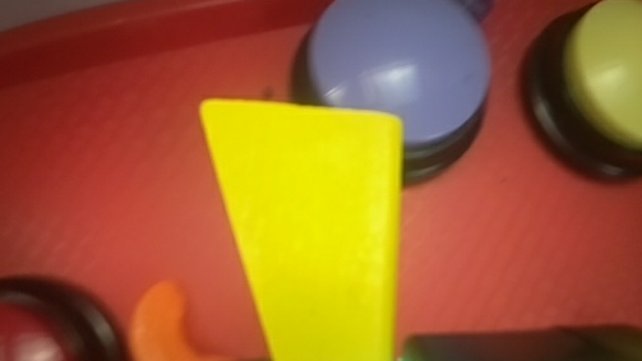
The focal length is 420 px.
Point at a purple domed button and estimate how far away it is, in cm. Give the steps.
Location: (397, 49)
Opposite edges: (334, 2), (476, 129)
Size in pixels = √((476 - 334)² + (129 - 2)²) = 191 px
Physical size ≈ 7.6 cm
Depth = focal length · physical size / size in pixels = 420 · 7.6 / 191 = 16.7 cm
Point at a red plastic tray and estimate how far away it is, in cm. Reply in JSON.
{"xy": [86, 176], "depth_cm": 17.9}
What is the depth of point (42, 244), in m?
0.175
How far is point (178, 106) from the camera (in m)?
0.186
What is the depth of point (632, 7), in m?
0.175
